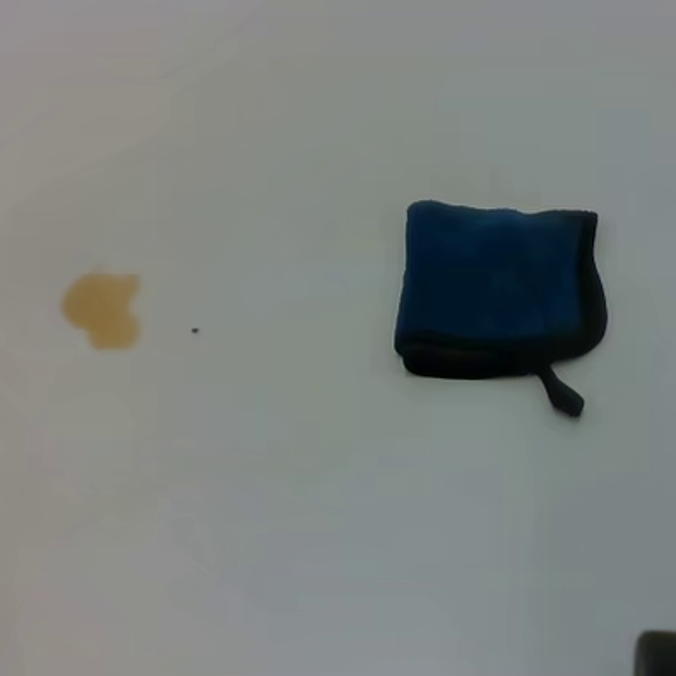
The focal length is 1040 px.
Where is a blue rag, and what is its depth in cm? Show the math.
Pixel: (495, 288)
Opposite edges: (402, 295), (606, 316)
Span in the image = √((606 - 402)² + (316 - 295)²) = 205 px
True span ≈ 11.5 cm
Distance from the camera = focal length · true span / span in the image = 1040 · 11.5 / 205 = 58.3 cm
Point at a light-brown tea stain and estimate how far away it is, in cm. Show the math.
Pixel: (103, 310)
Opposite edges: (64, 311), (136, 311)
Span in the image = 136 - 64 = 72 px
True span ≈ 4.1 cm
Distance from the camera = focal length · true span / span in the image = 1040 · 4.1 / 72 = 59.2 cm
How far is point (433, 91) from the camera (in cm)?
69.5
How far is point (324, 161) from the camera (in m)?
0.660
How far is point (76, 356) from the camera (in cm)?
58.1
